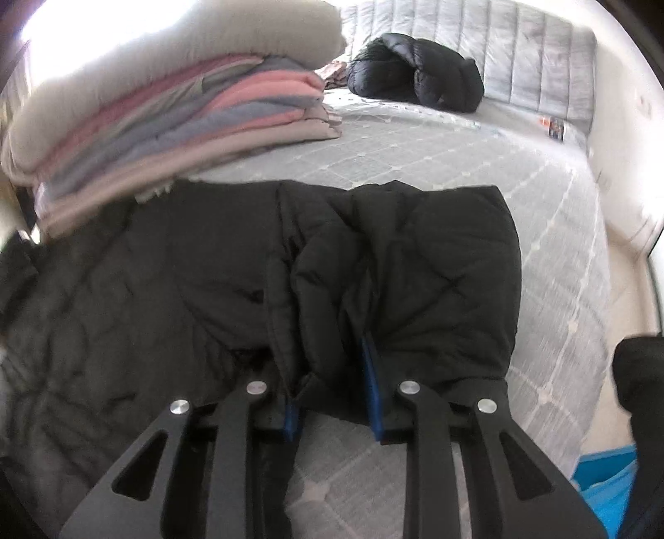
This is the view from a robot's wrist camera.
the sleeve seen at (415, 270) depth estimate: 14.5 centimeters
3D dist the bed seen at (477, 166) to the spot at (513, 239): 28.9 centimeters
distance camera to the bed seen at (477, 166): 35.2 centimeters
depth to the spot at (503, 280): 13.2 centimeters
the spot at (513, 239) distance from viewpoint: 14.4 centimeters
